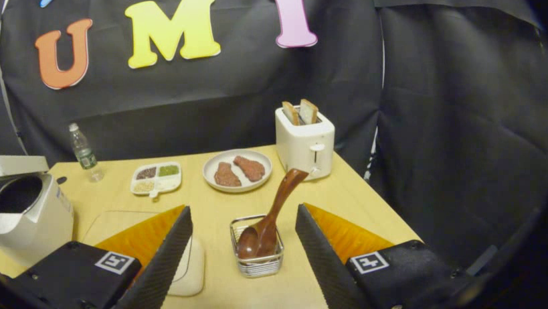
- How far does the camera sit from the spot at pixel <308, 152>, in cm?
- 53.2 cm
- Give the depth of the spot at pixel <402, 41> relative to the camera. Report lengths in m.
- 0.688 m
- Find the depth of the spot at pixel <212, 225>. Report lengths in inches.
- 17.5 in
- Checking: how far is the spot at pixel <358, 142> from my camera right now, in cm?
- 104.1 cm
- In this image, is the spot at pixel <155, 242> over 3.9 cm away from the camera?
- yes
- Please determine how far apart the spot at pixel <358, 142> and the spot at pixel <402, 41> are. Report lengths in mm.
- 601 mm
